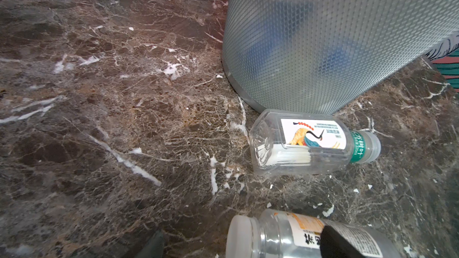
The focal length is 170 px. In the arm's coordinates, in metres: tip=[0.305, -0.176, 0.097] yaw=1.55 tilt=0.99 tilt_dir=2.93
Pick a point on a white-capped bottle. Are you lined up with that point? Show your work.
White-capped bottle: at (299, 142)
Spot straight below the gripper: (213, 236)
Offset right in the picture ≈ 0.065 m
Offset up in the picture ≈ 0.073 m
Picture right, in the arm's axes = (cos(yaw), sin(yaw)) = (cos(1.55), sin(1.55)) = (0.021, 1.000)
Picture up, in the arm's axes = (-sin(yaw), cos(yaw)) = (-1.000, 0.021)
Move = offset right × picture right + offset up × picture up = 0.065 × (0.021, 1.000) + 0.073 × (-1.000, 0.021) = (-0.072, 0.067) m
New position = tip + move = (0.305, -0.176) + (-0.072, 0.067) = (0.233, -0.109) m
Distance to move = √((-0.072)² + 0.067²) = 0.098 m
Lined up (within 0.02 m)? 0.098 ≥ 0.02, so no
